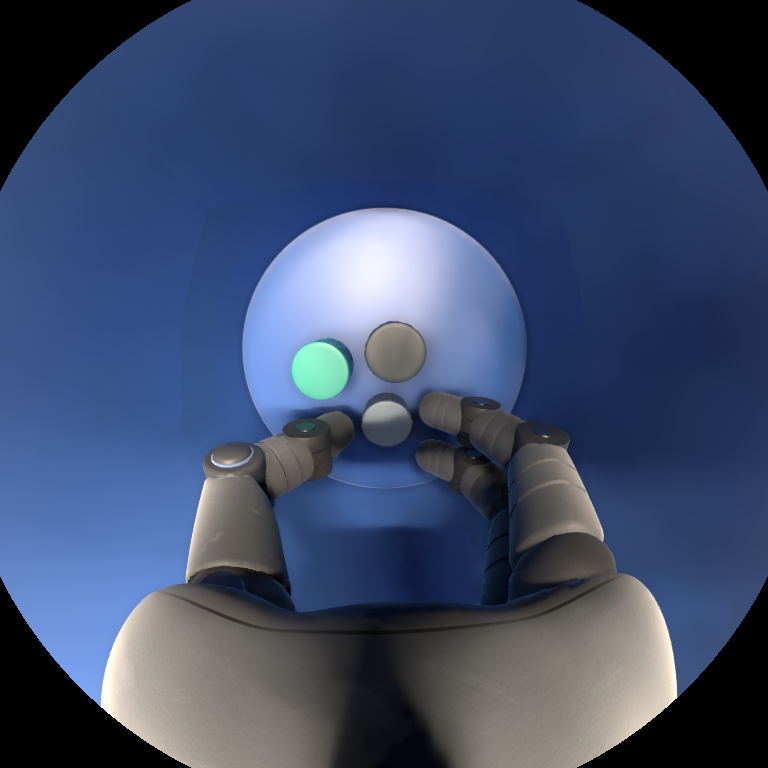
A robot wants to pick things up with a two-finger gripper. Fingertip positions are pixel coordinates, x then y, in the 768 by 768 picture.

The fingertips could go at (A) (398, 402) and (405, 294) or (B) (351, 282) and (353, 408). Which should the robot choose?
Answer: A

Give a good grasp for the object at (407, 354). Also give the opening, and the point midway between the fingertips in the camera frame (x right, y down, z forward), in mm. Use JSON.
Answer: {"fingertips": [[361, 297], [427, 396]], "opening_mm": 75, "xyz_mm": [8, -22, 159]}

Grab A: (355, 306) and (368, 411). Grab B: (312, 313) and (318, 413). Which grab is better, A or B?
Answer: B

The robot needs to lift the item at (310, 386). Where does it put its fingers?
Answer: [[298, 332], [355, 397]]

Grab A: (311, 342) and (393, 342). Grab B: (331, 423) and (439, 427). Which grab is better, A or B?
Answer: B

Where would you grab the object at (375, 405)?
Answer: [[347, 415], [424, 414]]

